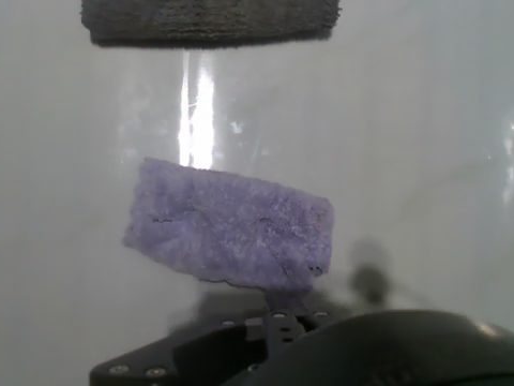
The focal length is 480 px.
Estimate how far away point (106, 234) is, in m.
0.38
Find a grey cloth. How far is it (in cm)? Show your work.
Pixel: (217, 20)
Edges: (81, 20), (336, 20)
Size in the image = 336 - 81 = 255 px
Real size ≈ 18.7 cm
Depth = focal length × real size / size in the image = 480 × 18.7 / 255 = 35.2 cm
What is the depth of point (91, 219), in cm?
38.5
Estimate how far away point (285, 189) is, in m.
0.35
